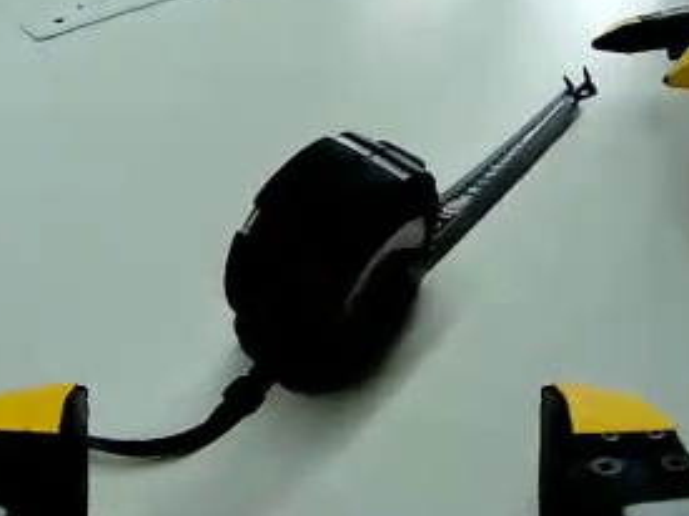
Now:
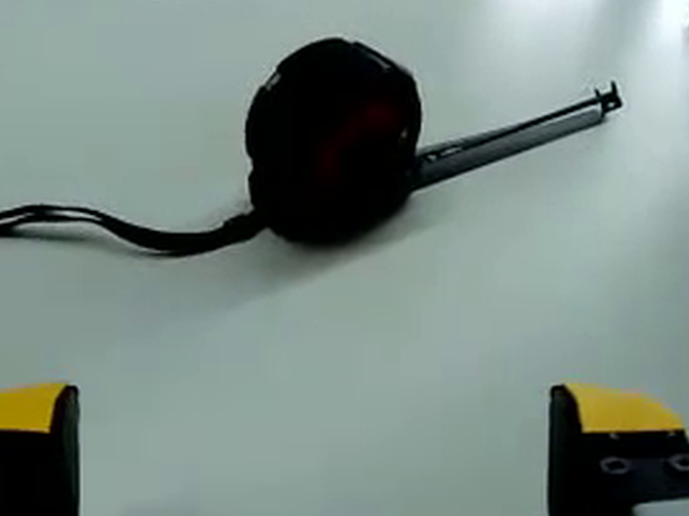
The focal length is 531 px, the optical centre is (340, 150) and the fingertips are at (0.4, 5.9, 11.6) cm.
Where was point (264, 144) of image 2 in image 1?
[251, 289]
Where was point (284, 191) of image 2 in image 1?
[288, 347]
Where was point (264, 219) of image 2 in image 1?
[269, 375]
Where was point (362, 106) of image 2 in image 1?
[379, 230]
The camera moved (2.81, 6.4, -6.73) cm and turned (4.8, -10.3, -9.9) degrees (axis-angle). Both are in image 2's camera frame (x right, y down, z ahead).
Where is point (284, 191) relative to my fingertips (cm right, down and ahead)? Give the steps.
Match in image 1: (288, 347)
Lens distortion: small
With the camera's turn undone = (288, 347) rotated by (-4.8, 10.3, 9.9) degrees = (345, 394)
Parallax in y = 394 − 191 = 203 px
Pixels from centre = 394 − 150 = 244 px
Depth = (focal length × move down − pixels from centre × move ahead) ÷ parallax = (531 × 6.4 − 244 × (-6.73)) ÷ 203 = (3398.4 − (-1642.12)) ÷ 203 = 5040.52 ÷ 203 = 24.8 cm
Right of the camera = (x − centre x) × depth ÷ focal length = (284 − 340) × 24.8 ÷ 531 = -2.6 cm
Down from the camera = (y − centre y) × depth ÷ focal length = (191 − 150) × 24.8 ÷ 531 = 1.9 cm
From the fingertips = (right, down, depth) − fingertips = (-2.6, 1.9, 24.8) − (0.4, 5.9, 11.6) = (-3.0, -4.0, 13.2) cm
Between the fingers? no
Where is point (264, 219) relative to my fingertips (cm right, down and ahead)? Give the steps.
Match in image 1: (269, 375)
Lens distortion: significant, but it mostly cancels in the depth
With the camera's turn undone = (269, 375) rotated by (-4.8, 10.3, 9.9) degrees = (321, 418)
Parallax in y = 418 − 219 = 199 px
Pixels from centre = 418 − 150 = 268 px
Depth = (focal length × move down − pixels from centre × move ahead) ÷ parallax = (531 × 6.4 − 268 × (-6.73)) ÷ 199 = (3398.4 − (-1803.64)) ÷ 199 = 5202.04 ÷ 199 = 26.1 cm
Right of the camera = (x − centre x) × depth ÷ focal length = (264 − 340) × 26.1 ÷ 531 = -3.7 cm
Down from the camera = (y − centre y) × depth ÷ focal length = (219 − 150) × 26.1 ÷ 531 = 3.4 cm
From the fingertips = (right, down, depth) − fingertips = (-3.7, 3.4, 26.1) − (0.4, 5.9, 11.6) = (-4.1, -2.5, 14.5) cm
Between the fingers? no
